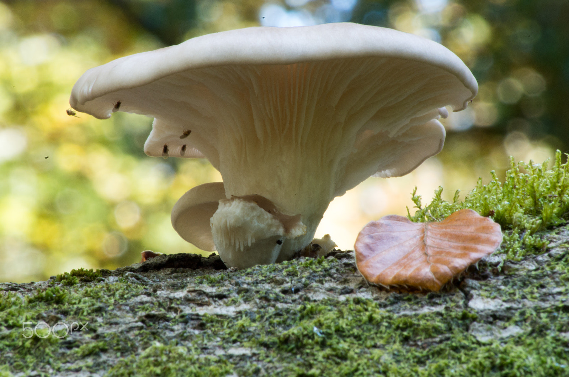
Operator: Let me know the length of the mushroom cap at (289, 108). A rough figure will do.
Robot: Somewhere around 130 mm.
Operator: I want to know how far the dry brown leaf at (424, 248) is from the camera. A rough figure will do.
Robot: The camera is 134 mm from the dry brown leaf at (424, 248).
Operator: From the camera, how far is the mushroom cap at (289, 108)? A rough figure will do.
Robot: Around 175 mm.
